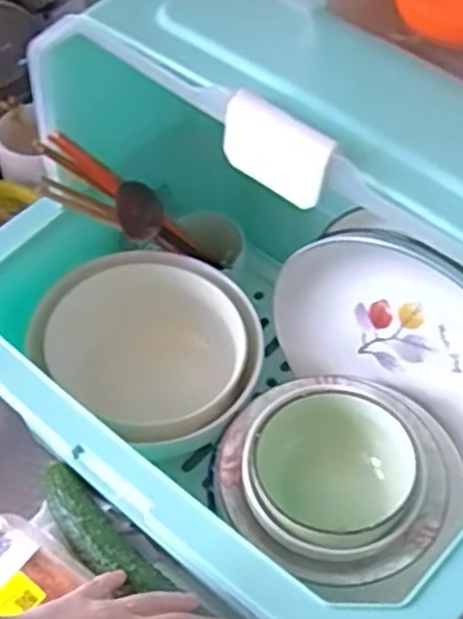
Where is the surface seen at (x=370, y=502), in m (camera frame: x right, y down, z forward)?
(0.101, 0.139, 0.485)

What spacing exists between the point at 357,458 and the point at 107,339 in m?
0.235

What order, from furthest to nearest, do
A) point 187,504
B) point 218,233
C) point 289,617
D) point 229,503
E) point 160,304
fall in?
point 218,233 → point 160,304 → point 229,503 → point 187,504 → point 289,617

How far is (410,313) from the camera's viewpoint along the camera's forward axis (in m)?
0.477

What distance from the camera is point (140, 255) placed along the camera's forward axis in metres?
0.586

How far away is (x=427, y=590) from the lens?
1.209ft

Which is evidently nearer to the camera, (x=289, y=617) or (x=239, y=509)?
(x=289, y=617)

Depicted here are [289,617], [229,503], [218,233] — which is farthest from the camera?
[218,233]

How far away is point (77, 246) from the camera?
1.862 ft

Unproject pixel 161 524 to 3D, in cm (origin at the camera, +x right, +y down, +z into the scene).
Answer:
(-4.2, 12.8, 39.8)

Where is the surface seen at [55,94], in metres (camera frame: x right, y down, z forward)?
(-0.117, -0.139, 0.497)

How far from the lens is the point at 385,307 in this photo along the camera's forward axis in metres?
0.490

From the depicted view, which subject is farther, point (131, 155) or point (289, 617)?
point (131, 155)

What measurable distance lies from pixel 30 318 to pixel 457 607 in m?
0.374

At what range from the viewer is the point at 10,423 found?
2.021 ft

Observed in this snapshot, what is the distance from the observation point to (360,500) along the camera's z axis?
0.486 m

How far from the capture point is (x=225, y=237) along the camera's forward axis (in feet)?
2.155

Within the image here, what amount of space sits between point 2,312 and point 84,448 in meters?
0.159

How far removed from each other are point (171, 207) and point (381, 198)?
0.344m

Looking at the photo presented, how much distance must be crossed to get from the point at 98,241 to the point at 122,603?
28.7 centimetres

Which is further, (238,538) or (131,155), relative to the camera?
(131,155)

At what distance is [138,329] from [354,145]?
0.962 feet

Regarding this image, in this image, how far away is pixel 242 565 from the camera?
38.1 centimetres
